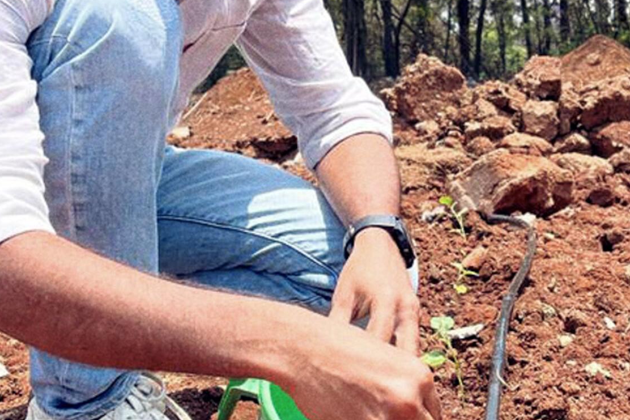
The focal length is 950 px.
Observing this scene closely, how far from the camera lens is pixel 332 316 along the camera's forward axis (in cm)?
153

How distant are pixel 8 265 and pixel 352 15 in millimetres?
24006

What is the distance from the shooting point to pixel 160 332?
1207 millimetres

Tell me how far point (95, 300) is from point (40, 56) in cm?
55

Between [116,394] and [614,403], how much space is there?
105 centimetres

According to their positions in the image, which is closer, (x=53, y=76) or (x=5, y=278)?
(x=5, y=278)

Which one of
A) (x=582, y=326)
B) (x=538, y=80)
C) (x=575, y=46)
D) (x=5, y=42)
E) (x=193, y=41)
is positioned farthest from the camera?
(x=575, y=46)

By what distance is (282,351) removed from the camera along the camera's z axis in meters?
1.19

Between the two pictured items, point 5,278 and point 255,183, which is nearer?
point 5,278

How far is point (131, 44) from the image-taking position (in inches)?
62.5

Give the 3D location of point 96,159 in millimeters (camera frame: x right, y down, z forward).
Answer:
(-364, -84, 1588)

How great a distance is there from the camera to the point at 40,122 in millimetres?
1578

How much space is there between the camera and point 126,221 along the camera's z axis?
5.41 ft

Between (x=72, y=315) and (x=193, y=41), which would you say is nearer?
(x=72, y=315)

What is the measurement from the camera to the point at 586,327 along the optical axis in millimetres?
2444

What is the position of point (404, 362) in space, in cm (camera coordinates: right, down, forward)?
(11, 19, 117)

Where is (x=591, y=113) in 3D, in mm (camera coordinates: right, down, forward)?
(1320, -460, 4484)

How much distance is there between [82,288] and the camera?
4.01 feet

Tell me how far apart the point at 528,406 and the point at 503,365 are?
0.15m

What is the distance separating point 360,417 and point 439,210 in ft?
8.23

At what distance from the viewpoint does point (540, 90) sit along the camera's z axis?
15.4 ft

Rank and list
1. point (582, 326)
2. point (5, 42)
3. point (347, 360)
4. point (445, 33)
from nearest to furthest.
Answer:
point (347, 360), point (5, 42), point (582, 326), point (445, 33)

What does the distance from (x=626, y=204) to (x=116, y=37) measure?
103 inches
